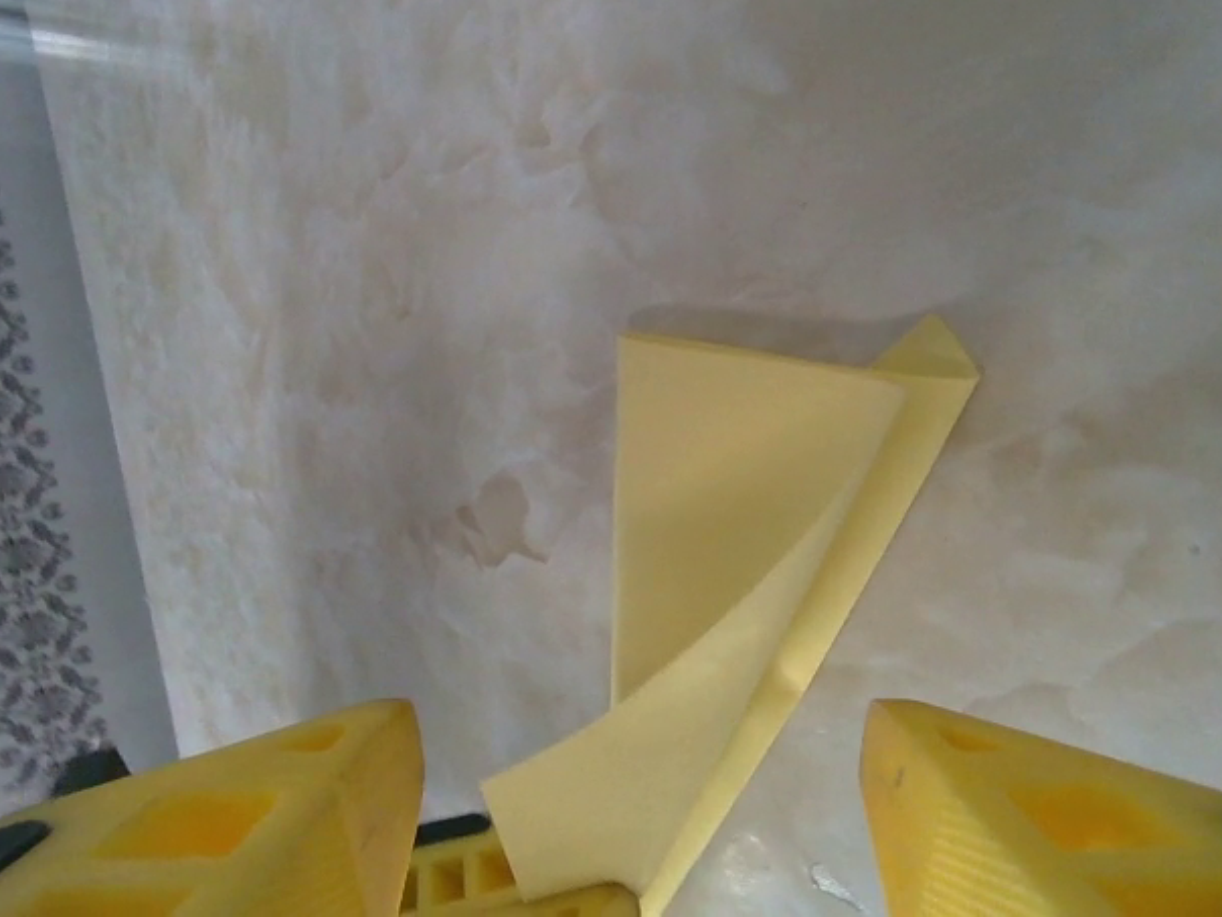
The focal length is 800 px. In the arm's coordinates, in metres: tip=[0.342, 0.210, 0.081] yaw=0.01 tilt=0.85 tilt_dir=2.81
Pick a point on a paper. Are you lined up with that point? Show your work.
Paper: pixel (769, 472)
Going straight down, the gripper lands at: (933, 585)
Offset right in the image ≈ -0.035 m
Offset up in the image ≈ 0.014 m
Image right, in the arm's axes = (cos(yaw), sin(yaw)) = (cos(0.01), sin(0.01)) = (1.000, 0.010)
Image up, in the arm's axes = (-sin(yaw), cos(yaw)) = (-0.010, 1.000)
Move = offset right × image right + offset up × image up = -0.035 × (1.000, 0.010) + 0.014 × (-0.010, 1.000) = (-0.035, 0.014) m
Target = tip + move = (0.342, 0.210) + (-0.035, 0.014) = (0.307, 0.224) m
Length of the move = √((-0.035)² + 0.014²) = 0.038 m
Lined up (within 0.02 m)? 0.038 ≥ 0.02, so no
